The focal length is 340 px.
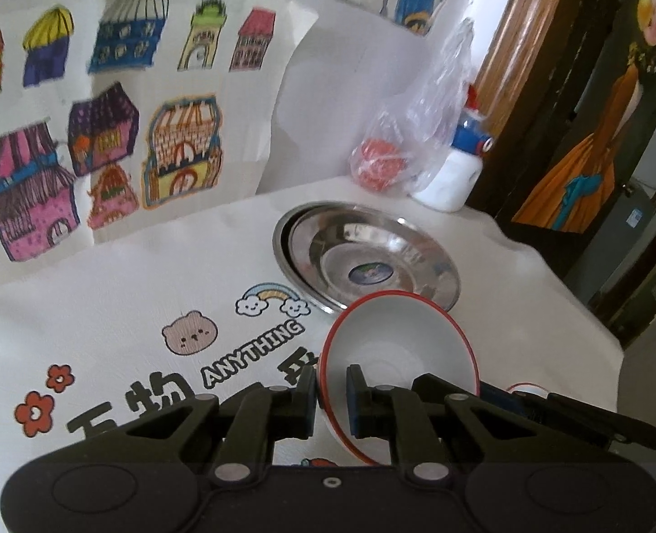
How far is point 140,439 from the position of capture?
0.061 m

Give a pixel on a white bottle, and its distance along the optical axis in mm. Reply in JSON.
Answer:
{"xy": [455, 176], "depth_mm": 442}

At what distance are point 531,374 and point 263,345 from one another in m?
0.259

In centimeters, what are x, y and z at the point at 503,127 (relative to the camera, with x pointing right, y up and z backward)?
(29.0, 23.8, -47.8)

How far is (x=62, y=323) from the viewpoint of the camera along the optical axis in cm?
18.6

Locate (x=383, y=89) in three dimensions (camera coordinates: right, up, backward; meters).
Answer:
(0.077, 0.254, -0.431)

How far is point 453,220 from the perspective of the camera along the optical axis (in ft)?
1.560

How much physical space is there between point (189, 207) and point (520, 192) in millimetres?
768

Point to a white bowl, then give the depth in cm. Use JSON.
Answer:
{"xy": [397, 343], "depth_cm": 16.2}

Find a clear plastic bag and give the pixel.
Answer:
(383, 162)

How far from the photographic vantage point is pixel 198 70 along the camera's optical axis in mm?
235

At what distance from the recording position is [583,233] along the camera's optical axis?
3.551ft

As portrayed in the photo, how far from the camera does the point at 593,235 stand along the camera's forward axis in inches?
45.20

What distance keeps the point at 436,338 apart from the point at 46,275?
0.959 feet

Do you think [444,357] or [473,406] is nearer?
[473,406]

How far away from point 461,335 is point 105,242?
291mm

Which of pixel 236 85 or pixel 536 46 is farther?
pixel 536 46

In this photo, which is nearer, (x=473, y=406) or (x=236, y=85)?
(x=473, y=406)

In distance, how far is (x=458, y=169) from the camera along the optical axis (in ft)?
1.434

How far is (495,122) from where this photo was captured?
0.478 meters
